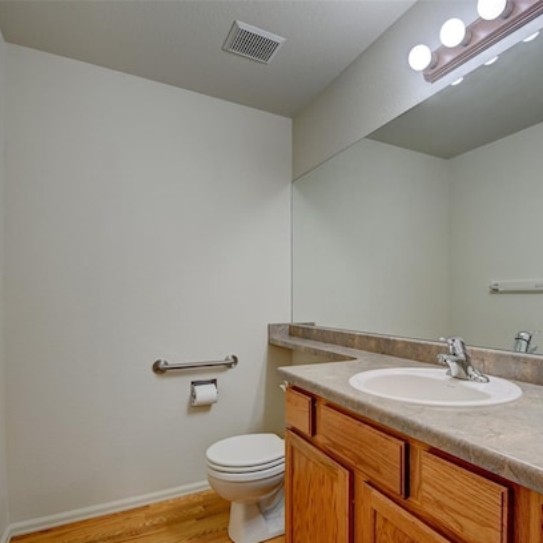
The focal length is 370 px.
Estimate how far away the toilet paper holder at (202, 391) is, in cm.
218.0
